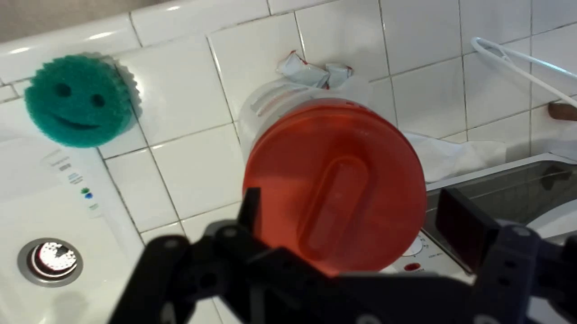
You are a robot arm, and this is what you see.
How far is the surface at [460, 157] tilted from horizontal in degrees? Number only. 15
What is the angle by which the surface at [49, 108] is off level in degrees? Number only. 9
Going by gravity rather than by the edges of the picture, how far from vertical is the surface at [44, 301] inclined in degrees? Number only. 86
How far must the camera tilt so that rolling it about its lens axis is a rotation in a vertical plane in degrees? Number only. 69
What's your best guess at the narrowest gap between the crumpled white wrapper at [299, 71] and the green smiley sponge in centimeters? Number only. 17
